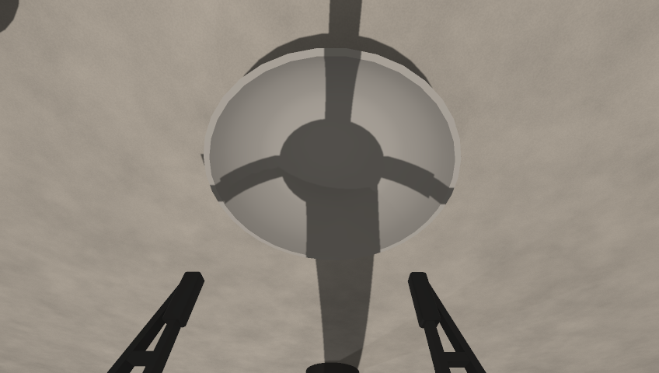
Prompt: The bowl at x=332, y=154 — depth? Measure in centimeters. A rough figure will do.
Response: 17 centimeters.

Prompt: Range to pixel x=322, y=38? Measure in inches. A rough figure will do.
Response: 5 inches.

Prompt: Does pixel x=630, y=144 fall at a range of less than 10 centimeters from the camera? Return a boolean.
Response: False

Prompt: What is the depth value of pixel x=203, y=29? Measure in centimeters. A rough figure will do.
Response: 13 centimeters.

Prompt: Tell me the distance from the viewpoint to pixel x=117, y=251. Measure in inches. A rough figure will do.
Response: 10 inches.

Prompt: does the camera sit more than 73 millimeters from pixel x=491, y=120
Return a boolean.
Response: True

